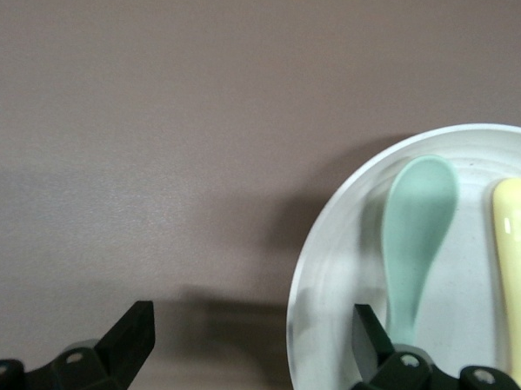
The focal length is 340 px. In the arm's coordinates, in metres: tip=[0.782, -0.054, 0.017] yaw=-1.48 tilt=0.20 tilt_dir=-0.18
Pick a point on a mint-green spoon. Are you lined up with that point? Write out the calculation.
Mint-green spoon: at (422, 201)
Going straight down, the gripper lands at: (254, 313)
Offset right in the image ~ 0.091 m
Offset up in the image ~ 0.059 m
Image right, in the arm's axes = (cos(yaw), sin(yaw)) = (cos(-1.48), sin(-1.48)) = (0.091, -0.996)
Image up, in the arm's axes = (-sin(yaw), cos(yaw)) = (0.996, 0.091)
Move = offset right * image right + offset up * image up = 0.091 * (0.091, -0.996) + 0.059 * (0.996, 0.091) = (0.067, -0.085) m
Target = tip + move = (0.782, -0.054) + (0.067, -0.085) = (0.849, -0.139) m
Length of the move = sqrt(0.067**2 + (-0.085)**2) = 0.108 m
Lined up (within 0.02 m)? 0.108 >= 0.02, so no
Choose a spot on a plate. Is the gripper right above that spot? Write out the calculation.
Plate: at (462, 333)
Going straight down, the gripper lands at: (254, 313)
Offset right in the image ~ 0.115 m
Offset up in the image ~ -0.014 m
Image right, in the arm's axes = (cos(yaw), sin(yaw)) = (cos(-1.48), sin(-1.48)) = (0.091, -0.996)
Image up, in the arm's axes = (-sin(yaw), cos(yaw)) = (0.996, 0.091)
Move = offset right * image right + offset up * image up = 0.115 * (0.091, -0.996) + (-0.014) * (0.996, 0.091) = (-0.003, -0.116) m
Target = tip + move = (0.782, -0.054) + (-0.003, -0.116) = (0.779, -0.170) m
Length of the move = sqrt((-0.003)**2 + (-0.116)**2) = 0.116 m
Lined up (within 0.02 m)? 0.116 >= 0.02, so no
